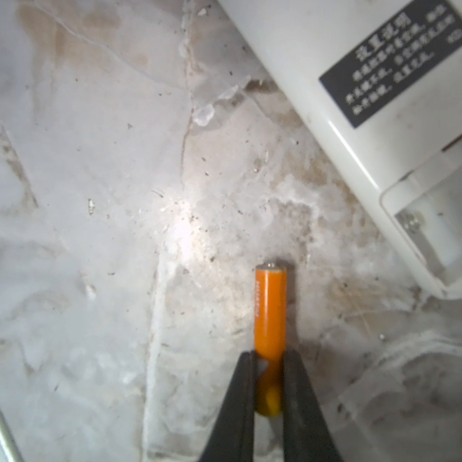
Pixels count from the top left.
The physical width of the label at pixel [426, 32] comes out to 1.7 centimetres.
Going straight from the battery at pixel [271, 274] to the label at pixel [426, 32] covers 7.7 centimetres.
